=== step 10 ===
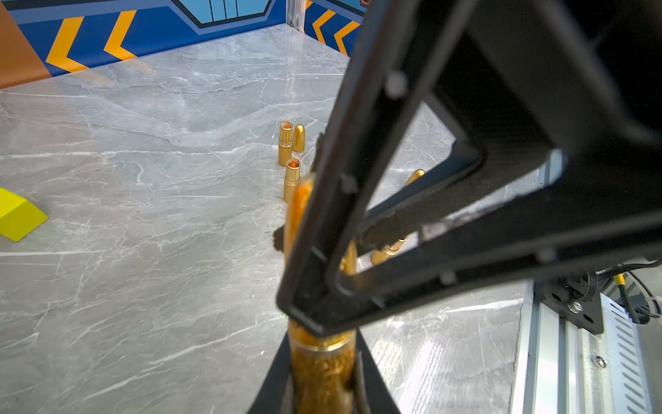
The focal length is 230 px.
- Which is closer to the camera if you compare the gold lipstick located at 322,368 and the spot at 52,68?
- the gold lipstick located at 322,368
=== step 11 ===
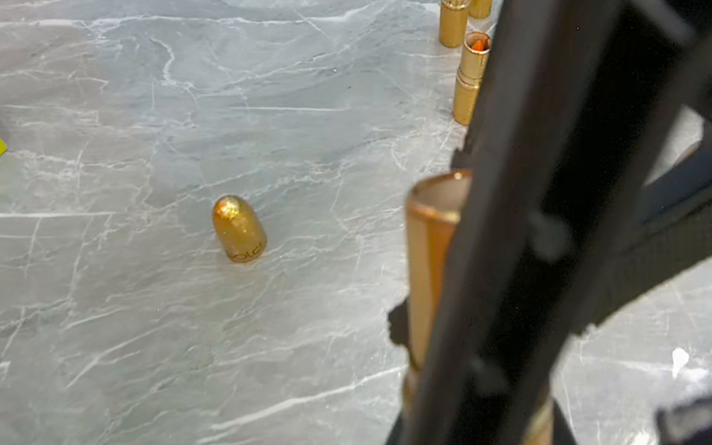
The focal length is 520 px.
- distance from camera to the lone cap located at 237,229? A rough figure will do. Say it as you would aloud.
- two hundred sixty-three millimetres
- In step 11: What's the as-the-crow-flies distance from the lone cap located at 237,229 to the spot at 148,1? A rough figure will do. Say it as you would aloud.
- one hundred ninety-seven millimetres
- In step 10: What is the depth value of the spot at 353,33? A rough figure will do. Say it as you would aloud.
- six hundred forty-two millimetres
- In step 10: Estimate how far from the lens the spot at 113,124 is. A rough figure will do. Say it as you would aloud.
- three hundred twenty-seven millimetres
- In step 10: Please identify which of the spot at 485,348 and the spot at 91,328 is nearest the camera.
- the spot at 91,328
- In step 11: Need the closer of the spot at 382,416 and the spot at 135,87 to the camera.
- the spot at 382,416
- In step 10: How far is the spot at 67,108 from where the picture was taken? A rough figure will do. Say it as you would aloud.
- three hundred twenty-nine millimetres
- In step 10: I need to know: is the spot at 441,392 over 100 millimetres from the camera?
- yes
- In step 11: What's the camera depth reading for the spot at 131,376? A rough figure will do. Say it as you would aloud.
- two hundred sixty-five millimetres
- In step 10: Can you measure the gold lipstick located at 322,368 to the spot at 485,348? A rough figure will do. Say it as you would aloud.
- two hundred sixty-two millimetres
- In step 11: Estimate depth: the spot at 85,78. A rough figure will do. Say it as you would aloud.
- three hundred forty-four millimetres
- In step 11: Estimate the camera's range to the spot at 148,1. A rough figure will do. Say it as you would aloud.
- three hundred seventy-three millimetres
